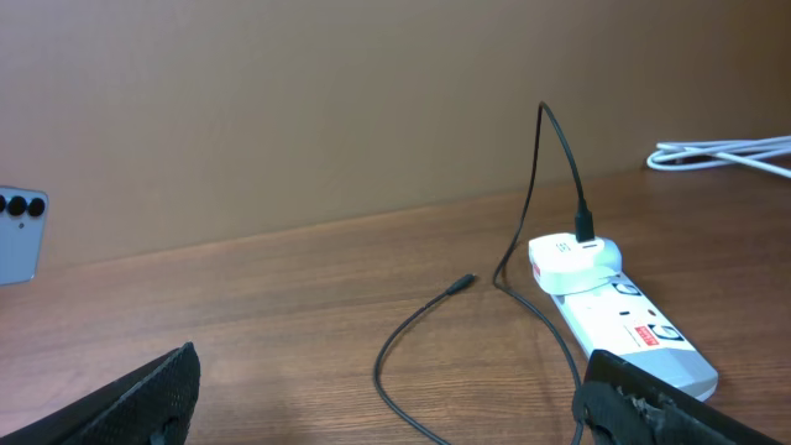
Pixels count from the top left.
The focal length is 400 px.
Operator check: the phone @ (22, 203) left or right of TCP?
Left.
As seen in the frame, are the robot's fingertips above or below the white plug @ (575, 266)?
In the frame, the robot's fingertips are below the white plug @ (575, 266).
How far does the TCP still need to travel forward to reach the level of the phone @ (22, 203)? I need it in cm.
18.6 centimetres.
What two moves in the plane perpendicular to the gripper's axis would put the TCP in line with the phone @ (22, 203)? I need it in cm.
The alignment correction needed for the phone @ (22, 203) in the gripper's frame is 26.1 centimetres to the left and 3.3 centimetres down.
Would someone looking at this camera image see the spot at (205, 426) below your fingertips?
Yes.
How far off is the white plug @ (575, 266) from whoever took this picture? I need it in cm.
33.0 centimetres from the camera.
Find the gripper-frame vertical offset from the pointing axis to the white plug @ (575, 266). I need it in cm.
The up/down offset of the white plug @ (575, 266) from the tool axis, in the gripper's frame, is 9.9 centimetres down.
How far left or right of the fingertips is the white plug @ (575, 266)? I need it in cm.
Roughly 15.0 centimetres to the right for the white plug @ (575, 266).
